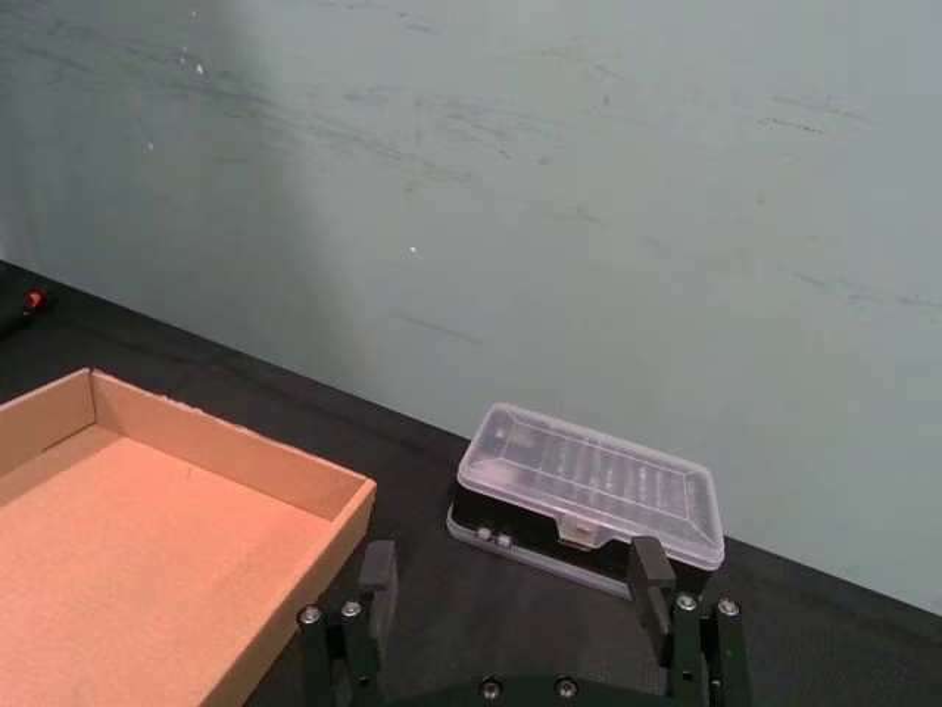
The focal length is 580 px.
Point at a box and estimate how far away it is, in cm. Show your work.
Pixel: (557, 494)
Opposite edges: (461, 465), (723, 550)
Span in the image = sqrt((723 - 461)^2 + (550 - 465)^2) = 275 px
Actual span ≈ 15.4 cm
Depth = focal length * actual span / span in the image = 580 * 15.4 / 275 = 32.5 cm
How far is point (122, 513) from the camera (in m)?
0.31
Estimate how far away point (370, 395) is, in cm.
80.2
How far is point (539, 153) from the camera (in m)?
0.61
